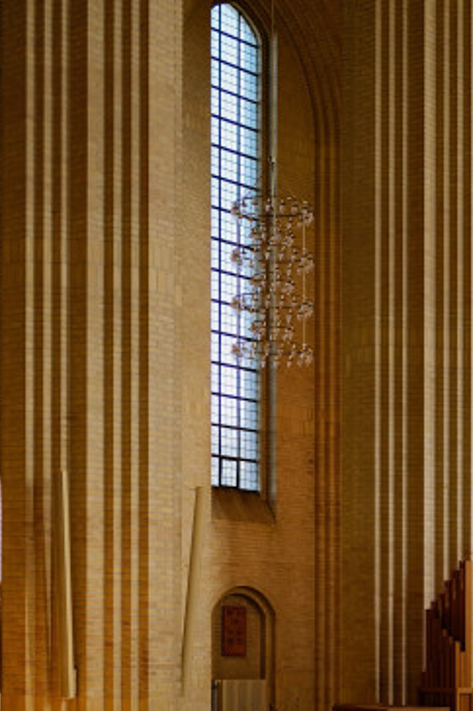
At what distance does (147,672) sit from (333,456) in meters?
14.6

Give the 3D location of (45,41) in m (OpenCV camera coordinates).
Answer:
(-1.99, -3.29, 17.71)

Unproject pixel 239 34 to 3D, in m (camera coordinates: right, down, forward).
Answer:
(0.07, -6.02, 31.40)

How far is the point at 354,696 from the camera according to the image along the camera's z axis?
20865mm

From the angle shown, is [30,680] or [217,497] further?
[217,497]

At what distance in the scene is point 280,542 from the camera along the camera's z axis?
30.6 meters

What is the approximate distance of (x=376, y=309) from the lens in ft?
70.6

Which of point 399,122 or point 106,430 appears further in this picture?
point 399,122

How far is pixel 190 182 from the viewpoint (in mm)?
29619

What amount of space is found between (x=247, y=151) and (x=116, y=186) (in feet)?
45.4

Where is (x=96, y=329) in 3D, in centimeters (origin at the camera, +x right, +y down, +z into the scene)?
(-146, -27, 1750)

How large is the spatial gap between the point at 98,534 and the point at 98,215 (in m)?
3.35

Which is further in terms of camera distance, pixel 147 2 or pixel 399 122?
pixel 399 122

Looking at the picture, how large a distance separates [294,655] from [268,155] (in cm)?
942

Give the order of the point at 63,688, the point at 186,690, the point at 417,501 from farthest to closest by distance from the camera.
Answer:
the point at 186,690, the point at 417,501, the point at 63,688

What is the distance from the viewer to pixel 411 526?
2142 cm

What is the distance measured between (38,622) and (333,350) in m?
15.0

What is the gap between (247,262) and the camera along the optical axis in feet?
98.0

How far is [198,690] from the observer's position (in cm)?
2844

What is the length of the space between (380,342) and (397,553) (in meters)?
2.76

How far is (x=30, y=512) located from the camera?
1737 centimetres

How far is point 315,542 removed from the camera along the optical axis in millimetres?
31226

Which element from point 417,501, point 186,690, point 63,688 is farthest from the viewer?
point 186,690
